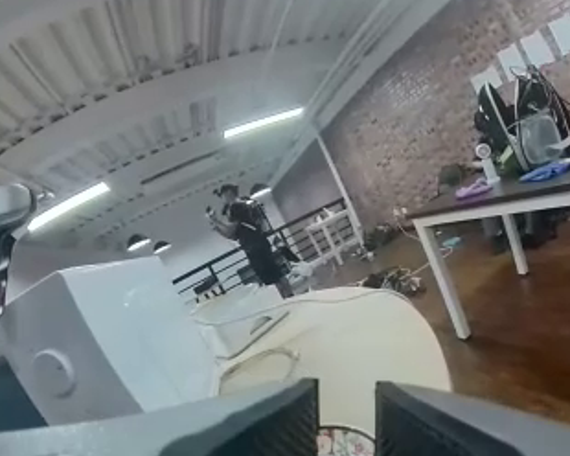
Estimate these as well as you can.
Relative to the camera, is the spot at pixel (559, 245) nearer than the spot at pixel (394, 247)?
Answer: Yes
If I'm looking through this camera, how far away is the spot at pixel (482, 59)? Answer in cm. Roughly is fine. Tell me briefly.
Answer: 199 cm from the camera.
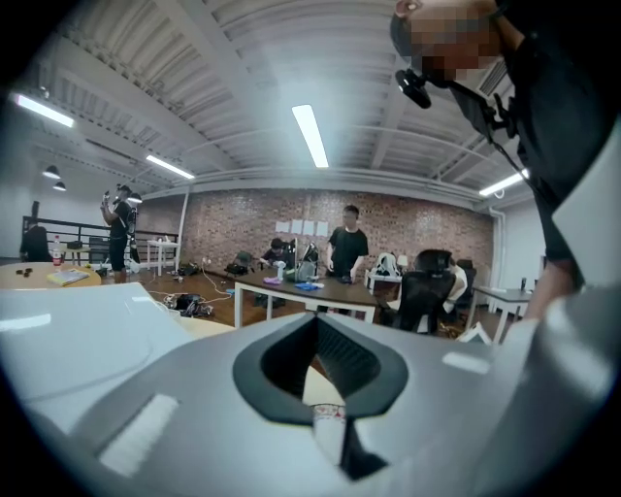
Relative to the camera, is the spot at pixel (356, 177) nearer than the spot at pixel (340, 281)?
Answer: No
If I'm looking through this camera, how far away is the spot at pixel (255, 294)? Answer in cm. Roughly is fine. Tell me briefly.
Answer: 261 cm from the camera.
